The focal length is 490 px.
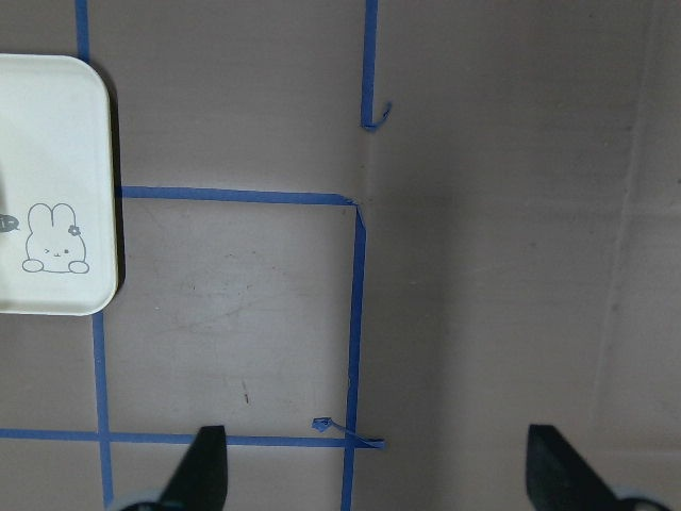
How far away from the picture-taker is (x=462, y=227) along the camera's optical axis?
45.0cm

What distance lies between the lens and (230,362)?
471 millimetres

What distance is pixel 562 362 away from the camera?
0.478 metres

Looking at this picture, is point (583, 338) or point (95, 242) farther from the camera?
point (583, 338)

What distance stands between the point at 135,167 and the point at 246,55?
136 millimetres

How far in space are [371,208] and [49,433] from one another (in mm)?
383

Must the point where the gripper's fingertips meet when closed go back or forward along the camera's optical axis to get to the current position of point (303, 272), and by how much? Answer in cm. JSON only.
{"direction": "forward", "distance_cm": 29.4}

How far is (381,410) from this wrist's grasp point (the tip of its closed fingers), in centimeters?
33.8

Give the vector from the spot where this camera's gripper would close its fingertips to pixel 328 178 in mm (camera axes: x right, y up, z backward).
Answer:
(-26, 128, -278)

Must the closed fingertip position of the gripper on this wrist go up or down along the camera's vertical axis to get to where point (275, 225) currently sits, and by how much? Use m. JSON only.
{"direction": "up", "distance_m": 0.087}

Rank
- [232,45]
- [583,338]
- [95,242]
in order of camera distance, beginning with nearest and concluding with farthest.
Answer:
[232,45]
[95,242]
[583,338]

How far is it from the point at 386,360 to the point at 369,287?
0.074m

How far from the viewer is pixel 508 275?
1.508 ft

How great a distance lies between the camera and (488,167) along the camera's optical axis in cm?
43.9

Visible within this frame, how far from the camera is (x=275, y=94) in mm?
423

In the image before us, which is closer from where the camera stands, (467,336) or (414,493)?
(467,336)

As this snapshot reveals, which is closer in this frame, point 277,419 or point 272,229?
point 272,229

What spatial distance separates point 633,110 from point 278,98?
31.1cm

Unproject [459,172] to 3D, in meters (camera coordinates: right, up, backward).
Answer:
(0.103, 0.075, -0.440)

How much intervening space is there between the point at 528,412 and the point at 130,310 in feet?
1.299

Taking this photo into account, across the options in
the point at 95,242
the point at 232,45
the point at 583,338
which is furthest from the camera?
the point at 583,338

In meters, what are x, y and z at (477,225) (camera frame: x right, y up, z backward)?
(0.122, 0.030, -0.450)

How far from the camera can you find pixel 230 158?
17.04 inches

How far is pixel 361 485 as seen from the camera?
0.500 meters

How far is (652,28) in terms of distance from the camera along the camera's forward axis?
41.9 cm

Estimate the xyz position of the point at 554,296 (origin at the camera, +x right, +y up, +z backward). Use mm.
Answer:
(199, -37, -465)

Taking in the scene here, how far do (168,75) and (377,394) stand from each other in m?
0.346
